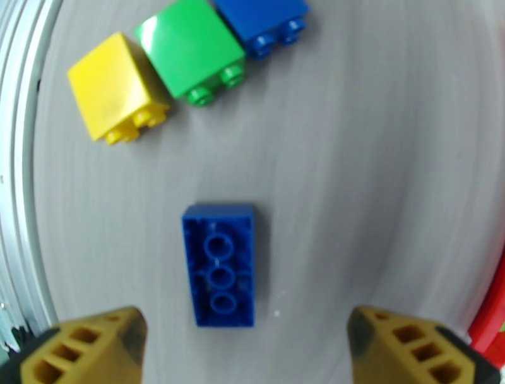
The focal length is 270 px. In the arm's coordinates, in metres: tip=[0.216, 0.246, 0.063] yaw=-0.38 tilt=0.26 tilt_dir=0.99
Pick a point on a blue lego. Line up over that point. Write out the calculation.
Blue lego: at (218, 231)
Where the gripper would land: (251, 276)
Gap right in the image ≈ -0.015 m
Gap up in the image ≈ 0.024 m
Image right, in the arm's axes = (cos(yaw), sin(yaw)) = (cos(-0.38), sin(-0.38)) = (0.929, -0.371)
Image up, in the arm's axes = (-sin(yaw), cos(yaw)) = (0.371, 0.929)
Move = gap right · image right + gap up · image up = -0.015 · (0.929, -0.371) + 0.024 · (0.371, 0.929) = (-0.005, 0.028) m
Goal = tip + move = (0.216, 0.246) + (-0.005, 0.028) = (0.211, 0.274) m
Distance to move = √((-0.005)² + 0.028²) = 0.028 m
Lined up before moving (within 0.02 m)? 0.028 ≥ 0.02, so no
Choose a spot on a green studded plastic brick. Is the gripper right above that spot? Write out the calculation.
Green studded plastic brick: at (195, 55)
Where the gripper would land: (251, 276)
Gap right in the image ≈ -0.021 m
Gap up in the image ≈ 0.099 m
Image right, in the arm's axes = (cos(yaw), sin(yaw)) = (cos(-0.38), sin(-0.38)) = (0.929, -0.371)
Image up, in the arm's axes = (-sin(yaw), cos(yaw)) = (0.371, 0.929)
Move = gap right · image right + gap up · image up = -0.021 · (0.929, -0.371) + 0.099 · (0.371, 0.929) = (0.017, 0.100) m
Goal = tip + move = (0.216, 0.246) + (0.017, 0.100) = (0.233, 0.346) m
Distance to move = √(0.017² + 0.100²) = 0.101 m
Lined up (within 0.02 m)? 0.101 ≥ 0.02, so no
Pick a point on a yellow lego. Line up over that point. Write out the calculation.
Yellow lego: at (120, 92)
Where the gripper would land: (251, 276)
Gap right in the image ≈ -0.053 m
Gap up in the image ≈ 0.087 m
Image right, in the arm's axes = (cos(yaw), sin(yaw)) = (cos(-0.38), sin(-0.38)) = (0.929, -0.371)
Image up, in the arm's axes = (-sin(yaw), cos(yaw)) = (0.371, 0.929)
Move = gap right · image right + gap up · image up = -0.053 · (0.929, -0.371) + 0.087 · (0.371, 0.929) = (-0.017, 0.100) m
Goal = tip + move = (0.216, 0.246) + (-0.017, 0.100) = (0.199, 0.346) m
Distance to move = √((-0.017)² + 0.100²) = 0.101 m
Lined up before moving (within 0.02 m)? 0.101 ≥ 0.02, so no
